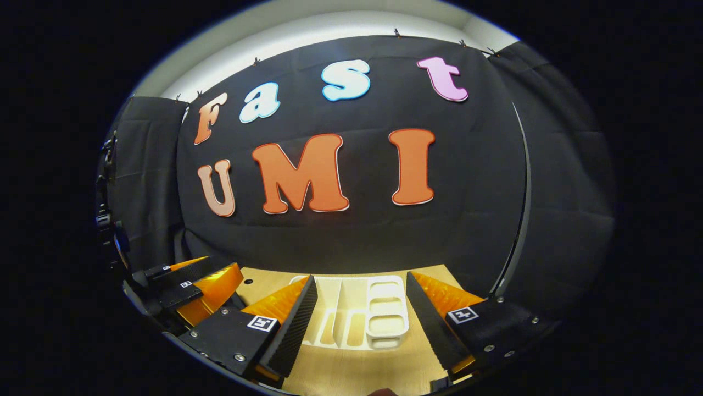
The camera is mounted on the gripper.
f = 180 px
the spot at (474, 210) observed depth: 0.563 m
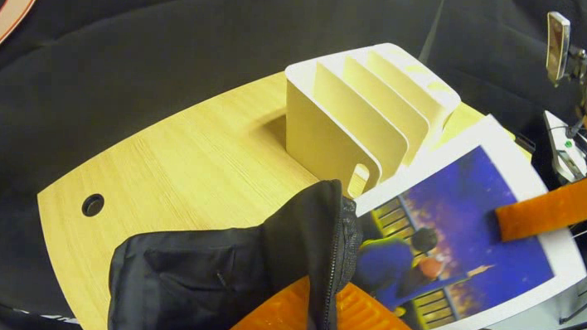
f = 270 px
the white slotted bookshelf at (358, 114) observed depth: 0.452 m
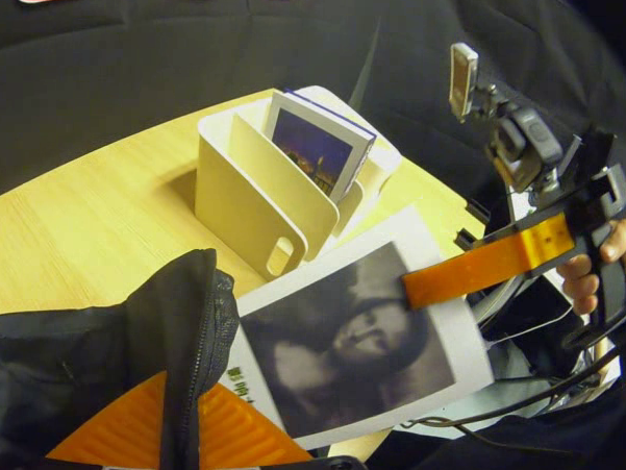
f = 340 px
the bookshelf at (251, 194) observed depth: 0.433 m
